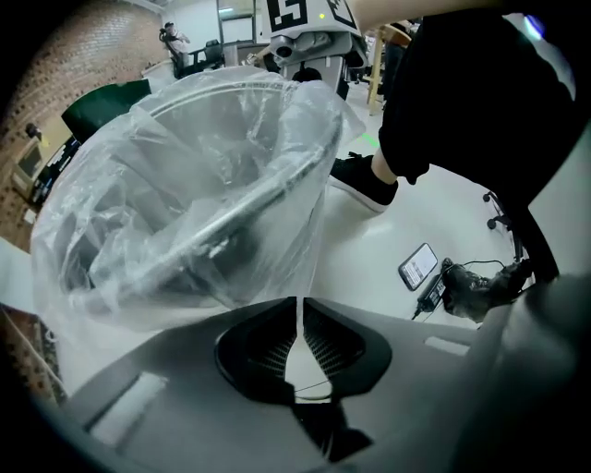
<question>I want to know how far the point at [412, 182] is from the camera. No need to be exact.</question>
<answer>27 centimetres</answer>
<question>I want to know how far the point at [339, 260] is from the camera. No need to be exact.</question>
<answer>35 centimetres</answer>
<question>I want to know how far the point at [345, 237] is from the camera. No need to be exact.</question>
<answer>37 centimetres</answer>
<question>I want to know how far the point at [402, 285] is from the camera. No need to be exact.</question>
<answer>32 centimetres</answer>
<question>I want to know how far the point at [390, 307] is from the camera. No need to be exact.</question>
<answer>29 centimetres</answer>
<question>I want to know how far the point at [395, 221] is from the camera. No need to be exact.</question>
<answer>41 centimetres</answer>
